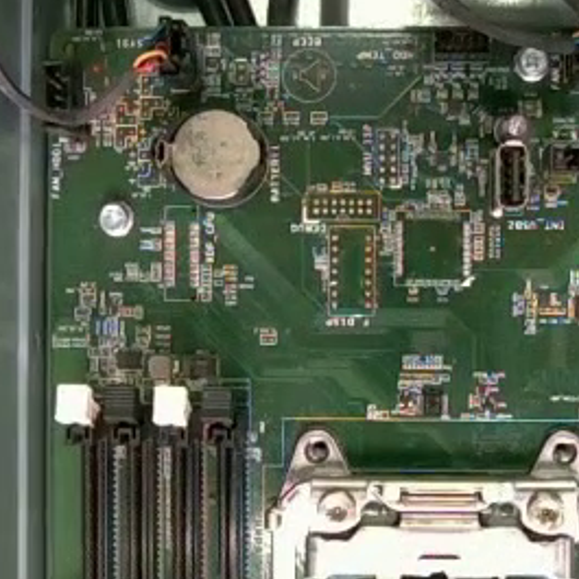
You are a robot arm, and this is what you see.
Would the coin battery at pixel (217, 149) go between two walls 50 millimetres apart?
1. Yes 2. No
1.
